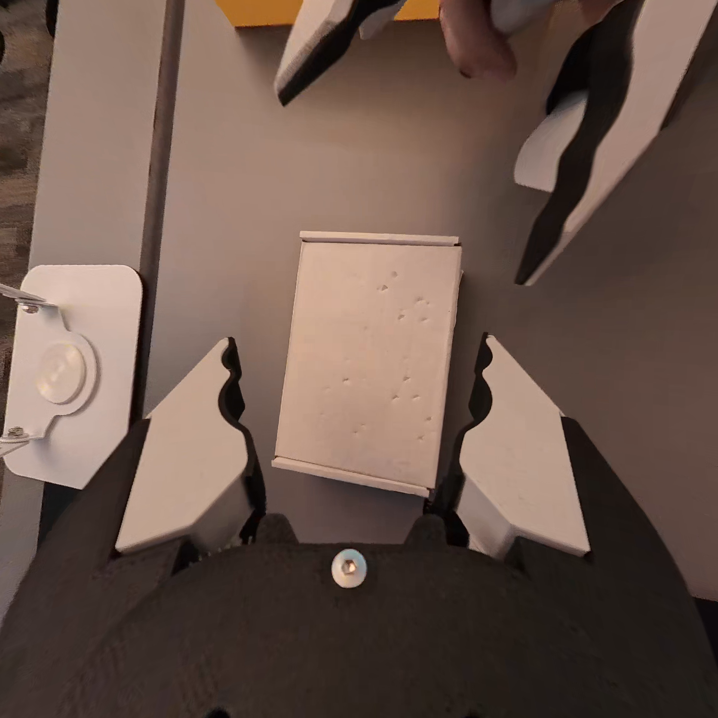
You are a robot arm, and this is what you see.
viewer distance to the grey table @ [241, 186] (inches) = 11.0
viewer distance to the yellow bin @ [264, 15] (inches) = 10.5
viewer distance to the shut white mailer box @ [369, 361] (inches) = 7.4
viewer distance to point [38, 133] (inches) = 54.1
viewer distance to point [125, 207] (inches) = 12.2
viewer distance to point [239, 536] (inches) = 9.8
